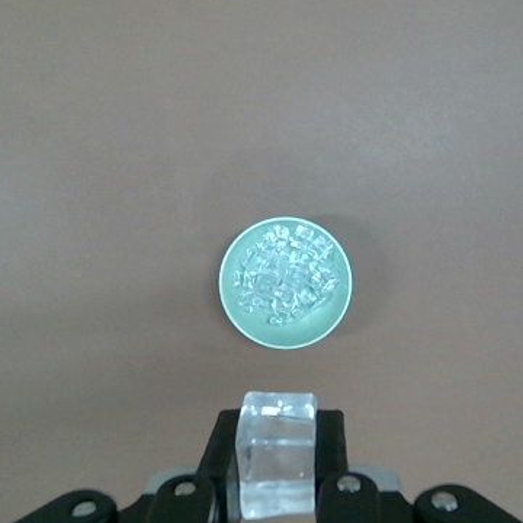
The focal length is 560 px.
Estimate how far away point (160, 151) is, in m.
0.610
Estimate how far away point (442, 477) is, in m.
0.635
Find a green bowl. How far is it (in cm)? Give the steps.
Pixel: (289, 336)
Opposite edges: (220, 283), (352, 283)
Span in the image = 352 - 220 = 132 px
Actual span: about 13.6 cm
Depth = focal length * actual span / span in the image = 560 * 13.6 / 132 = 57.7 cm
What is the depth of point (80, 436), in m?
0.634
